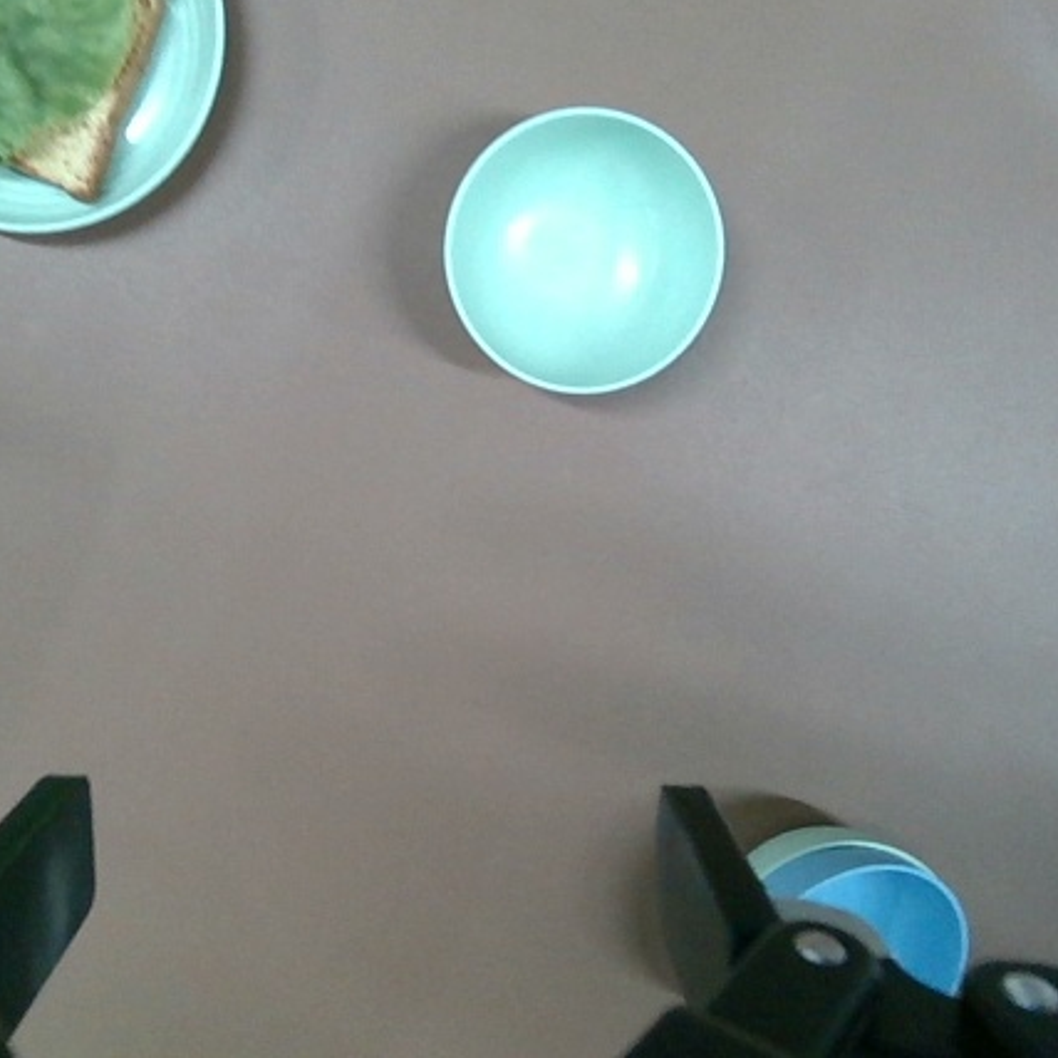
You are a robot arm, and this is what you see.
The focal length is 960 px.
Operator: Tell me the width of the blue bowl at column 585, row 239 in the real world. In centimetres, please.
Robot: The true width of the blue bowl at column 585, row 239 is 13.5 cm.
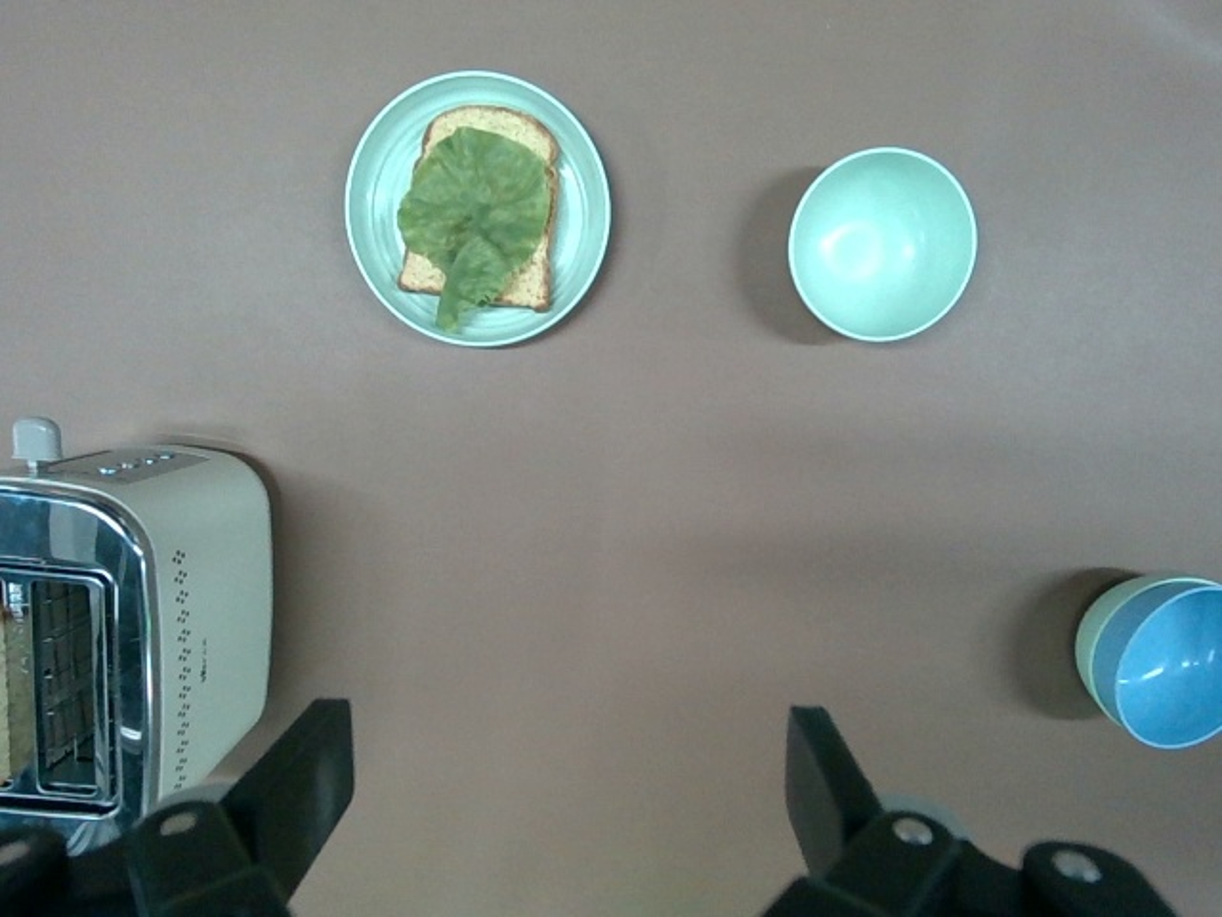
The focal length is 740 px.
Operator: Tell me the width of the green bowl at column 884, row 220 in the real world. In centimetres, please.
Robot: The true width of the green bowl at column 884, row 220 is 13.3 cm.
